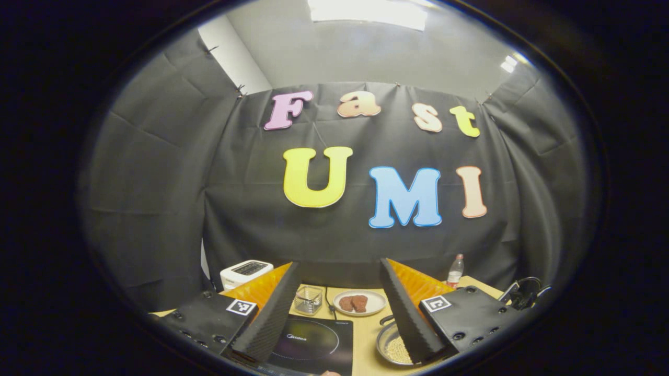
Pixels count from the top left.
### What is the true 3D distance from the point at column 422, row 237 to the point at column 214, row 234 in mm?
about 1136 millimetres

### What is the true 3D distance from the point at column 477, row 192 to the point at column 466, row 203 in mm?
about 127 millimetres

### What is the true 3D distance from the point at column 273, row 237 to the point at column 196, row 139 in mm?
about 832 millimetres

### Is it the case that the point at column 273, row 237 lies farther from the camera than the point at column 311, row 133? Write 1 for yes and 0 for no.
0

